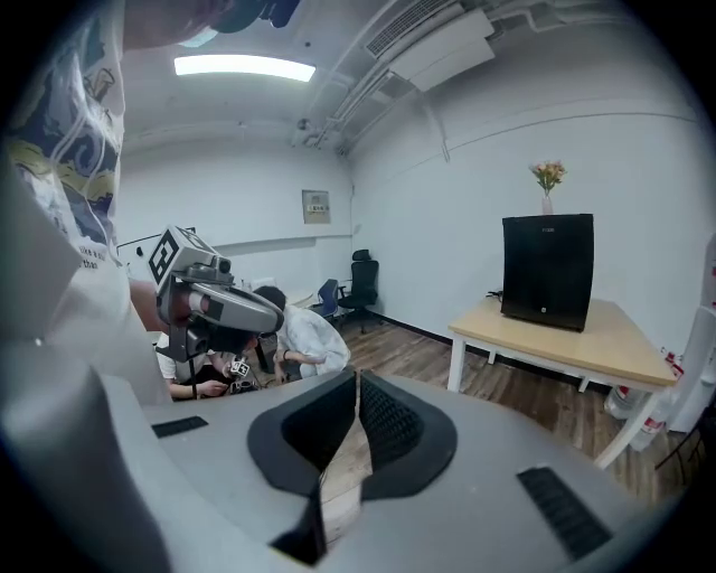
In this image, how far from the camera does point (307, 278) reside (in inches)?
103.37

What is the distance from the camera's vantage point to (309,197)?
2451 mm

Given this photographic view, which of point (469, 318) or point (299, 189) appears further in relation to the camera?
point (299, 189)

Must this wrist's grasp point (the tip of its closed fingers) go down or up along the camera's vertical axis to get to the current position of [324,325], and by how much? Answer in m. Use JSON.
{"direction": "down", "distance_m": 0.226}

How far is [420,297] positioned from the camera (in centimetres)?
208.1

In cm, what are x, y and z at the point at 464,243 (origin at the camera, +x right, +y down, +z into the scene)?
(104.1, -43.7, 148.6)

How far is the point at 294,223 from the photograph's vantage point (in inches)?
94.28

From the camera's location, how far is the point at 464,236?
4.828 feet

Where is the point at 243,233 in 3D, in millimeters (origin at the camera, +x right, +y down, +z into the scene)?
(-1604, -752, 2019)

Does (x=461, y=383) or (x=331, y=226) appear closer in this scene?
(x=461, y=383)

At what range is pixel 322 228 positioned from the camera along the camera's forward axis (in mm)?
2653

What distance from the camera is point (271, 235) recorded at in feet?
7.336

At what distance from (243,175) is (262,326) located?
284.0 centimetres

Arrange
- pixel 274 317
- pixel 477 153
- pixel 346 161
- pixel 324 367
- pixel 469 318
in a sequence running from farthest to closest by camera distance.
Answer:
pixel 346 161
pixel 477 153
pixel 324 367
pixel 469 318
pixel 274 317

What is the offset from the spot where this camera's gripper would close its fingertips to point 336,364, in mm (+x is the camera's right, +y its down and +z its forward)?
(-151, 473, 992)

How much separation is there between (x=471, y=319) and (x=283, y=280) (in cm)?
241.0

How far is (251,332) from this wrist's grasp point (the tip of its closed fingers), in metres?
0.148

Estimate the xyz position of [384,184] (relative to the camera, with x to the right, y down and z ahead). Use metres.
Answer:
(0.354, -1.467, 2.167)

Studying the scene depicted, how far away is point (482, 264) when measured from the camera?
1.381m

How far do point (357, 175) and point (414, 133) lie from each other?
1.222 m

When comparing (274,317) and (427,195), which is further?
(427,195)

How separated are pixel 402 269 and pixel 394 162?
1.453m

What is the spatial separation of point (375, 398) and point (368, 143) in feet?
10.321

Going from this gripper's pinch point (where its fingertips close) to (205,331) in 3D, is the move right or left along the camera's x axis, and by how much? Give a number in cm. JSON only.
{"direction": "left", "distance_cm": 17.6}

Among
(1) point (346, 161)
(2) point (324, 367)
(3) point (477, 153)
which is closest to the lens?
(2) point (324, 367)

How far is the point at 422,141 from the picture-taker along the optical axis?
153.8cm

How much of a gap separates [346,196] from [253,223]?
1610mm
